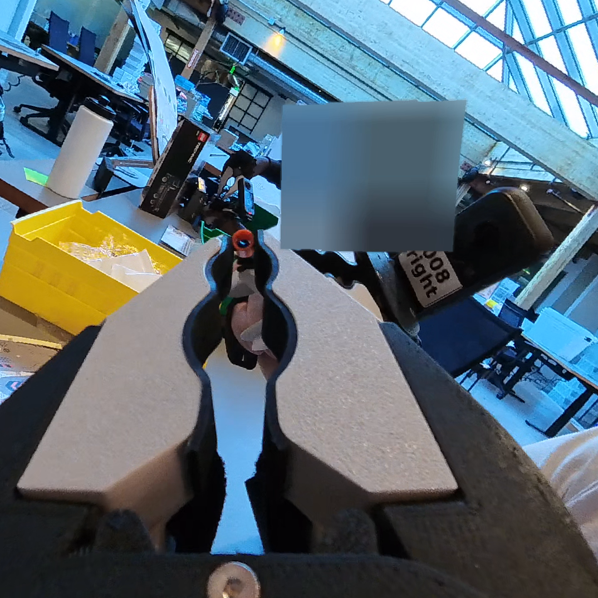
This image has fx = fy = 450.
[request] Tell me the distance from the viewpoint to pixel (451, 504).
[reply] ~6.7 centimetres
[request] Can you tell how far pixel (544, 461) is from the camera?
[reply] ~43.0 centimetres
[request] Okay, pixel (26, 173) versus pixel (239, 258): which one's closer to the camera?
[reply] pixel (239, 258)
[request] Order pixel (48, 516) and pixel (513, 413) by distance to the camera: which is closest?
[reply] pixel (48, 516)
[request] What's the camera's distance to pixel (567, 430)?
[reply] ~530.0 centimetres
